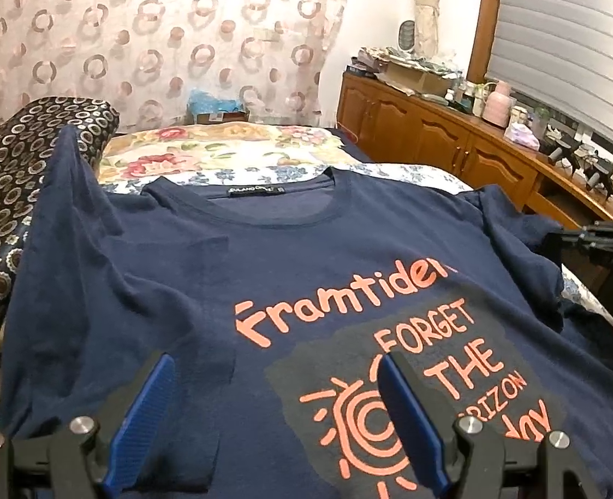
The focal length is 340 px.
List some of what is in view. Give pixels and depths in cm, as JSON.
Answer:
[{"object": "floral bedspread", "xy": [226, 141], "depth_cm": 127.4}, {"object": "navy T-shirt", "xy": [308, 261], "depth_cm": 26.9}, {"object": "wooden cabinet", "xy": [445, 135], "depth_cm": 150.2}]

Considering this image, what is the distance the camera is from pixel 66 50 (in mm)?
1330

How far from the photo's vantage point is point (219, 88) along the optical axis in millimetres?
1917

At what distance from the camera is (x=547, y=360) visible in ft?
0.705

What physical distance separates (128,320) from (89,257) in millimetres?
58

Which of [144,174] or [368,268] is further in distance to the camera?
[144,174]

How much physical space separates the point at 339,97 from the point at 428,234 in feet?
7.402

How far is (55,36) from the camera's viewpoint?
1245 millimetres

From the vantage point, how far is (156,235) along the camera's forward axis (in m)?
0.256

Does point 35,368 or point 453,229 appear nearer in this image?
point 35,368

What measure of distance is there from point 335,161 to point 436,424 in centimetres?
126.2

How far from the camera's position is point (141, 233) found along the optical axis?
0.254m

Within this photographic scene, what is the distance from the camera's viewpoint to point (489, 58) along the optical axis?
5.200ft

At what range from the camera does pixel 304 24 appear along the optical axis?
1.832 m

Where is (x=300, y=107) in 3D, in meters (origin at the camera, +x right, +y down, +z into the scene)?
(-0.028, -0.979, 2.175)

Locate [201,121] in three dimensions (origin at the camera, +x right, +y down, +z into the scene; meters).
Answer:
(-0.590, -0.741, 1.764)

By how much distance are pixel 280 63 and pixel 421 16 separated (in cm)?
101.8

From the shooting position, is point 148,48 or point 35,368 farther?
point 148,48
